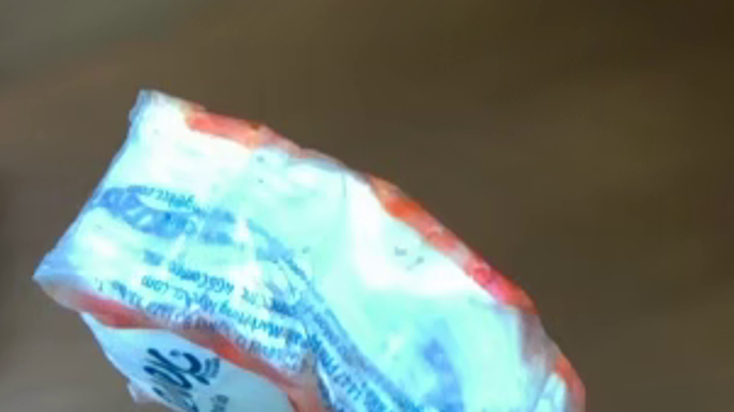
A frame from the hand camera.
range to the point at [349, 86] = 16.1 in
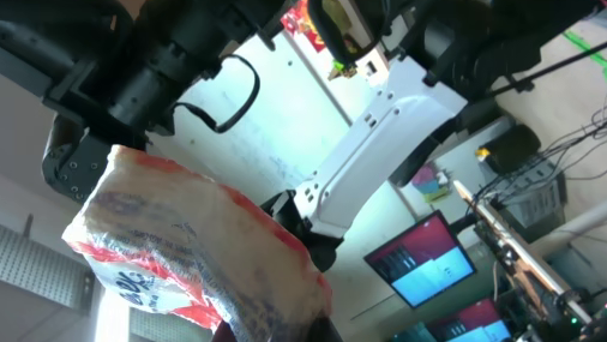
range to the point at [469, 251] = 72.7 in
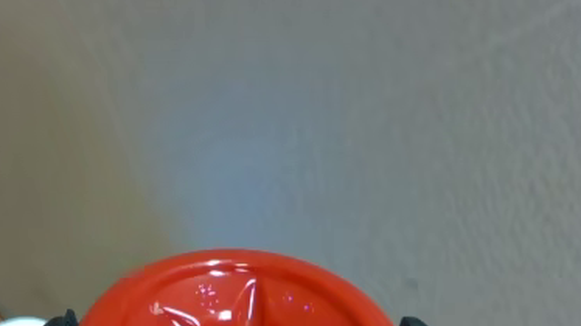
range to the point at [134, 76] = 7.5 in
